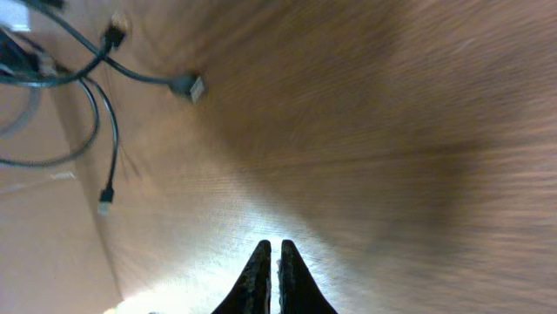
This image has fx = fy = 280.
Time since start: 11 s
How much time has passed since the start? 11 seconds
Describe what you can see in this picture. A brown surface with a wood-like look takes up most of the view, with a bright patch of reflected light near the bottom. Several dark cables with connectors on their ends come in from the upper left. Two black gripper tips show at the bottom edge.
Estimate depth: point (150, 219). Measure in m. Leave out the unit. 0.377
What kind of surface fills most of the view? A brown, wood-look surface
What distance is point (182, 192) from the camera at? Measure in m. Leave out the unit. 0.267
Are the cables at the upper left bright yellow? No, the cables at the upper left are dark, close to black.
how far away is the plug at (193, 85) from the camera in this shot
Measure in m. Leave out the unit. 0.198
